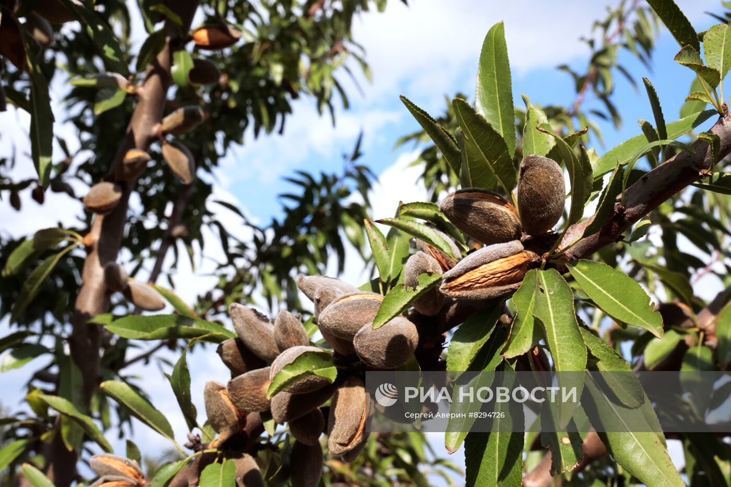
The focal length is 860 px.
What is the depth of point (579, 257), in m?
0.317
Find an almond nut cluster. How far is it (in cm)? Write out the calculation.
Position in the image: (308, 390)
Opposite edges: (210, 445), (400, 317)
Size in the image = √((400 - 210)² + (445 - 317)²) = 229 px
True size ≈ 9.3 cm
Depth = focal length · true size / size in the image = 860 · 9.3 / 229 = 34.9 cm
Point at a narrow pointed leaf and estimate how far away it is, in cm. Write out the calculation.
Position in the image: (561, 333)
Opposite edges: (549, 269), (568, 421)
Size in the image = √((568 - 549)² + (421 - 269)²) = 153 px
True size ≈ 5.2 cm
Depth = focal length · true size / size in the image = 860 · 5.2 / 153 = 29.2 cm
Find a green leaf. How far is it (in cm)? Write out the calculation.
Position in the image: (38, 112)
Opposite edges: (20, 24), (47, 186)
Size in the image = √((47 - 20)² + (186 - 24)²) = 164 px
True size ≈ 9.6 cm
Depth = focal length · true size / size in the image = 860 · 9.6 / 164 = 50.3 cm
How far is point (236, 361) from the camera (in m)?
0.371
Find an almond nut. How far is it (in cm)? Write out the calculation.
Position in the image: (489, 272)
Opposite edges: (441, 291), (535, 253)
Size in the image = √((535 - 441)² + (291 - 253)²) = 101 px
True size ≈ 3.6 cm
Depth = focal length · true size / size in the image = 860 · 3.6 / 101 = 30.7 cm
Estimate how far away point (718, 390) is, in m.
0.480
